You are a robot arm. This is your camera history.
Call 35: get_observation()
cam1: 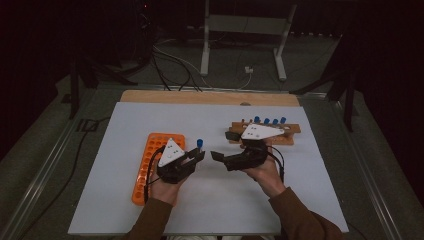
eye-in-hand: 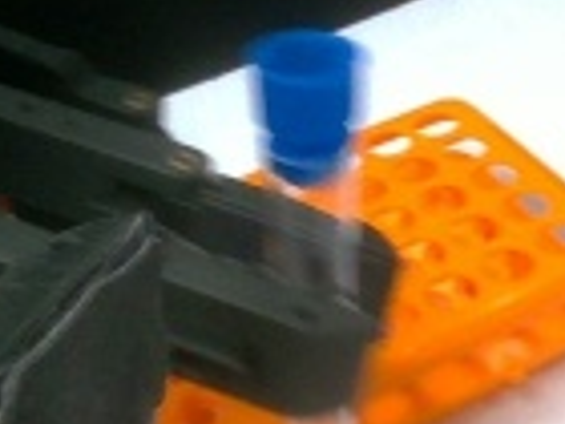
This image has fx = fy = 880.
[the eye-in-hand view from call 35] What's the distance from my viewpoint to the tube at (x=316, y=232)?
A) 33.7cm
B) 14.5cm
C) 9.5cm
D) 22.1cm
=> B)
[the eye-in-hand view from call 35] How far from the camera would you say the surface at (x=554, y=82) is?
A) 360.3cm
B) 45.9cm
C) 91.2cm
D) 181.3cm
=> B)
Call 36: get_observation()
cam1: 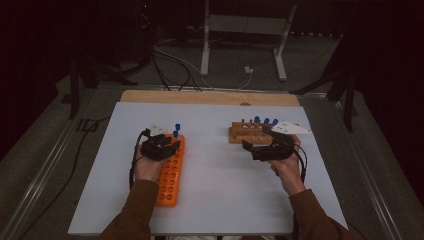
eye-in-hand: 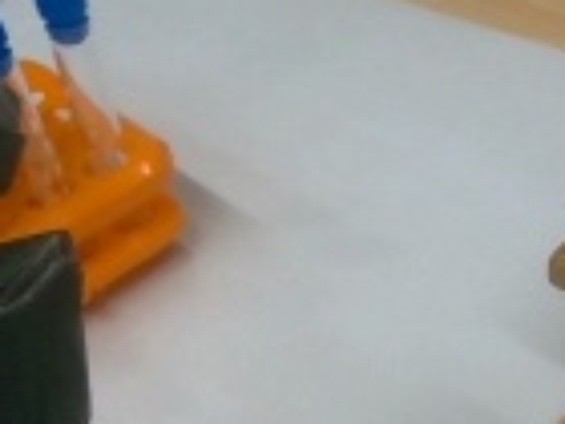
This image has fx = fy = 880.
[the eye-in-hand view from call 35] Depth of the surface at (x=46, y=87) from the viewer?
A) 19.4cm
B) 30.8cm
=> A)
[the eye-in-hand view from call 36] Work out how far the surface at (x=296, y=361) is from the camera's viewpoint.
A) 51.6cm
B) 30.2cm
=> B)
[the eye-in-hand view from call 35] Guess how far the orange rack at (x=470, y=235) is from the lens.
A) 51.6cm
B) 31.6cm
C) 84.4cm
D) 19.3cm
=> B)
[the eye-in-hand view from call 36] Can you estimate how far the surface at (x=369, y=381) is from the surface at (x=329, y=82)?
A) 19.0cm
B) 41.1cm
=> A)
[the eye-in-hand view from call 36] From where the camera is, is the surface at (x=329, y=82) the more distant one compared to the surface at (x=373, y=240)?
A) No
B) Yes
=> B)
